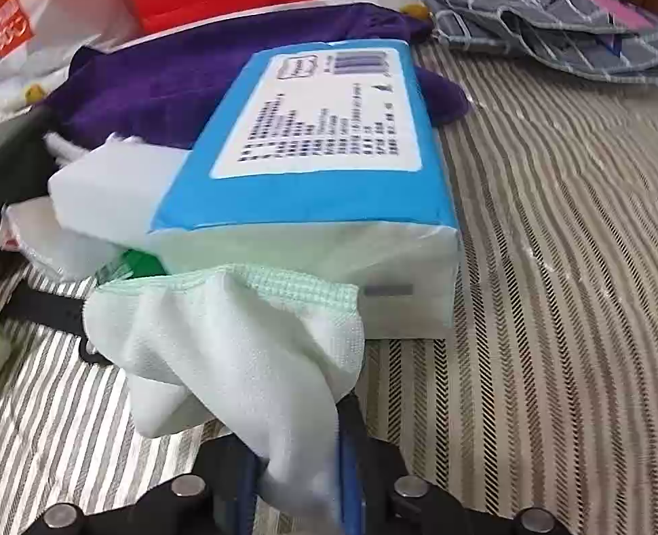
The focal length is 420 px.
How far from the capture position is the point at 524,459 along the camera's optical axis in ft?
0.375

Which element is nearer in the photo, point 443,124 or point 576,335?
point 576,335

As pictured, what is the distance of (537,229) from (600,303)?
1.89 inches

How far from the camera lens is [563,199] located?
193 millimetres

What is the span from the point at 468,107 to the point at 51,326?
11.25 inches

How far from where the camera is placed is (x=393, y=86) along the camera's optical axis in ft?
0.516

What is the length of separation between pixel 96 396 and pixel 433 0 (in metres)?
0.407

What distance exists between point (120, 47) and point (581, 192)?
1.641ft

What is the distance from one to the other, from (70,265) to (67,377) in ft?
0.165

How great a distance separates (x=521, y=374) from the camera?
13.4cm

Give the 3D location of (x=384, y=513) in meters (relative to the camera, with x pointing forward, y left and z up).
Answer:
(0.070, -0.011, -0.047)

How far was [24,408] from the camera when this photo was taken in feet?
0.473

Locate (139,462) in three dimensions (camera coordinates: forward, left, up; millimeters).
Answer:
(127, 67, -69)

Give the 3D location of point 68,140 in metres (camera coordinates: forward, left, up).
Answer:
(0.259, 0.191, 0.099)

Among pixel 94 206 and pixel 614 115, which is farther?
pixel 614 115

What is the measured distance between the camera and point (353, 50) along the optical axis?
192mm

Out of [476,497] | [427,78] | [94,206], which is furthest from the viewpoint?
[427,78]

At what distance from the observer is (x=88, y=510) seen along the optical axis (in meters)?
0.114

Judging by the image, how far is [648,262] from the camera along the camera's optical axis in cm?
15.9

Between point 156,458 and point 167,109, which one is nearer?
point 156,458

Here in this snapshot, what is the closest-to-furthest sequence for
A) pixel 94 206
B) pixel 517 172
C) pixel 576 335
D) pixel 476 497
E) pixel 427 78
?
1. pixel 476 497
2. pixel 576 335
3. pixel 94 206
4. pixel 517 172
5. pixel 427 78

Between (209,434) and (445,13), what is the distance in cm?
36.9

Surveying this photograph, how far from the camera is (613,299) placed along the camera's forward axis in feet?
0.487
